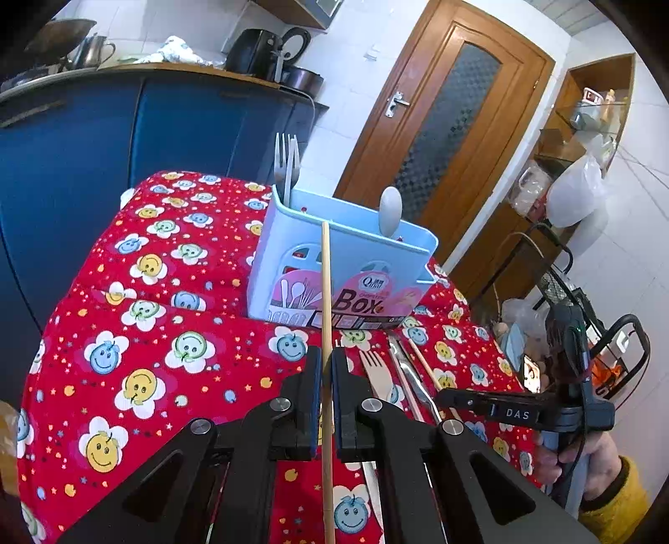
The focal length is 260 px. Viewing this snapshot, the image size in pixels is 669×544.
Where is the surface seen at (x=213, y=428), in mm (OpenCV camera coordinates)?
(-36, 44, 66)

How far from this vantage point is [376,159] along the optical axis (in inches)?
55.19

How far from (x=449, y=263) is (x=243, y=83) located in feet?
5.030

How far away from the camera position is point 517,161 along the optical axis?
110.9cm

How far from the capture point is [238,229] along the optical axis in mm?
323

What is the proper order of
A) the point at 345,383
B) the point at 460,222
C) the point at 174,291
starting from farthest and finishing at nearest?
1. the point at 460,222
2. the point at 174,291
3. the point at 345,383

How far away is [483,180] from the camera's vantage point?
126.7 cm

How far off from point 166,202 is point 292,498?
0.371 metres

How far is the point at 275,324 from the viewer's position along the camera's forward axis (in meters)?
0.235

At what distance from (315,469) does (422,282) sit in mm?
204

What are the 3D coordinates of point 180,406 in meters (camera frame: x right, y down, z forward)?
(-0.102, 0.082, 0.143)

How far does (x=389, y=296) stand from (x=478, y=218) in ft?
4.897

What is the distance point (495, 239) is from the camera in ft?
3.840

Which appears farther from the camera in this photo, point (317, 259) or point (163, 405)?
point (317, 259)

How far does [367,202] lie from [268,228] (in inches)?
58.06

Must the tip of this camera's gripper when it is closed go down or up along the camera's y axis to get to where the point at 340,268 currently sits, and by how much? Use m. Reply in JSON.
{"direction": "up", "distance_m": 0.050}

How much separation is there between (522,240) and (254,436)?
0.741 m

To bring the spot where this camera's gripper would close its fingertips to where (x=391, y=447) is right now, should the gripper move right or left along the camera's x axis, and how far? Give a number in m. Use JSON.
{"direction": "right", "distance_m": 0.018}

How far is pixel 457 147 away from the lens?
122.3 centimetres

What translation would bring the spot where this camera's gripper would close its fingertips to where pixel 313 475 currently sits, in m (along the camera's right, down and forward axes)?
(-0.010, 0.096, 0.014)

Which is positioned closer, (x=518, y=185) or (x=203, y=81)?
(x=203, y=81)

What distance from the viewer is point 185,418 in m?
0.140

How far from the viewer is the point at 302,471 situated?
144 millimetres

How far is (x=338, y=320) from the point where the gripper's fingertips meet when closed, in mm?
127

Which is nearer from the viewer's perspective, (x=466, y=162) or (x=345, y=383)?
(x=345, y=383)

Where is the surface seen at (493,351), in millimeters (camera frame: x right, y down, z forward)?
(265, 103, 345)

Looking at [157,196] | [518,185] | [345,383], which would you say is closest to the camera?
[345,383]
